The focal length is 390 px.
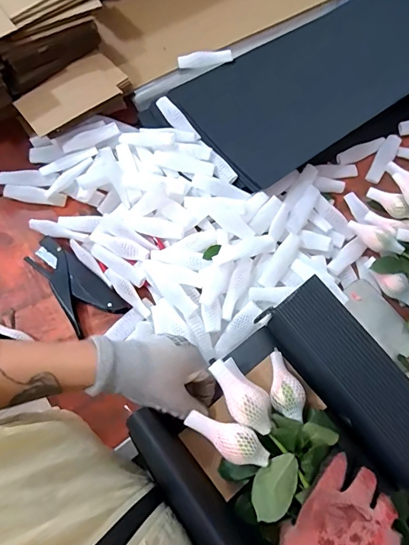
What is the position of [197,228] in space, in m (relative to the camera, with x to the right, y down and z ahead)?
(-0.009, -0.062, 0.565)

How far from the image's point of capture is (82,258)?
0.575 m

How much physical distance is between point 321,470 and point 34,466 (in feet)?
0.780

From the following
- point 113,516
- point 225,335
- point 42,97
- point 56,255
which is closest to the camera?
point 113,516

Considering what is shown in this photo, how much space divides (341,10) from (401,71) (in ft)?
0.504

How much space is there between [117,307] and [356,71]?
58.1cm

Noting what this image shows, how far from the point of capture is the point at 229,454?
34.7cm

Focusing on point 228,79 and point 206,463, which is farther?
point 228,79

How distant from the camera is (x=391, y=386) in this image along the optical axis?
0.346 m

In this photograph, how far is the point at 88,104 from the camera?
601 mm

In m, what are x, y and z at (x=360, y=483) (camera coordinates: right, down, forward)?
(0.138, 0.187, 0.340)

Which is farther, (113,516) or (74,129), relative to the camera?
(74,129)

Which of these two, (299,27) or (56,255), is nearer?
(56,255)

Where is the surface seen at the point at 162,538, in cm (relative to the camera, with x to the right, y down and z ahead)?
(-3.1, 19.9, 29.5)

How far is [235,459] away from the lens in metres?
0.349

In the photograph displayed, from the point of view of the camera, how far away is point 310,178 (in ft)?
1.951

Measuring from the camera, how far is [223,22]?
74.5 centimetres

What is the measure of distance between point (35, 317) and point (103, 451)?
10.01 inches

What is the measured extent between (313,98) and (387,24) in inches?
8.29

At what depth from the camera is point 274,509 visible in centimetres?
33.6

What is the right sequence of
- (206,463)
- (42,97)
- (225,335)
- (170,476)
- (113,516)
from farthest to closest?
(42,97)
(225,335)
(206,463)
(170,476)
(113,516)

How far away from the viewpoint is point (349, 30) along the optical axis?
2.265ft

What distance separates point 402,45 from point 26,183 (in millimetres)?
702
